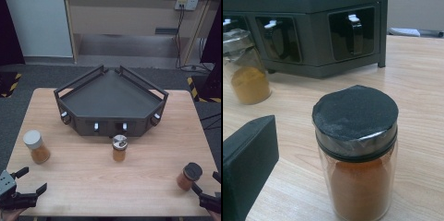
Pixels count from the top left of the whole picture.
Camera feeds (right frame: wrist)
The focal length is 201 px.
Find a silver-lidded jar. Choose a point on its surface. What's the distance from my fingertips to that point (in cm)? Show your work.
Where the fingertips would meet: at (361, 122), depth: about 11.2 cm
Silver-lidded jar: at (244, 66), depth: about 28.9 cm
Forward = object depth - fingertip depth = 28.9 - 11.2 = 17.7 cm
Right of the fingertips: about -15.4 cm
Down from the fingertips: about -7.0 cm
Total distance = sqrt(forward^2 + right^2 + down^2) = sqrt(17.7^2 + (-15.4)^2 + (-7.0)^2) = 24.5 cm
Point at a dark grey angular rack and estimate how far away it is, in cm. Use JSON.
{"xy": [302, 31], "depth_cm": 32.5}
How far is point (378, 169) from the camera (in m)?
0.122
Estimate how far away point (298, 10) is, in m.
0.307
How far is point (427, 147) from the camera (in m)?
0.227
